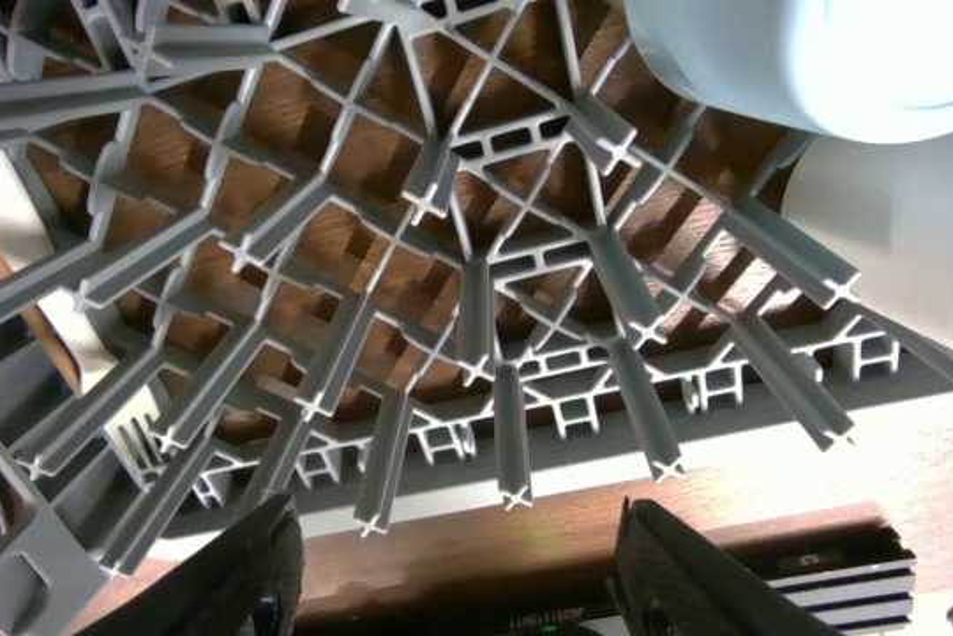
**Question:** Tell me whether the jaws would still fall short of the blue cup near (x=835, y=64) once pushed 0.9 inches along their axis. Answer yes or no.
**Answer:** yes

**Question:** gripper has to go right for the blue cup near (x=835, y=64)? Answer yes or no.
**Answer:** yes

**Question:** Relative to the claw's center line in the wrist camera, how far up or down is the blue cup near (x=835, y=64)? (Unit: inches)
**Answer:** up by 2.8

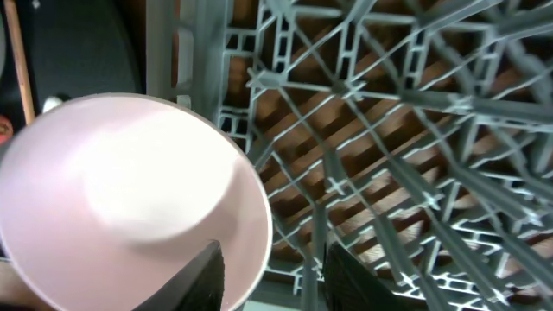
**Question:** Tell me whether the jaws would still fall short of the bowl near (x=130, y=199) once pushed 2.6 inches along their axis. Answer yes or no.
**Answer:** no

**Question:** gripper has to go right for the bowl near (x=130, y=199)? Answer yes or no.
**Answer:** no

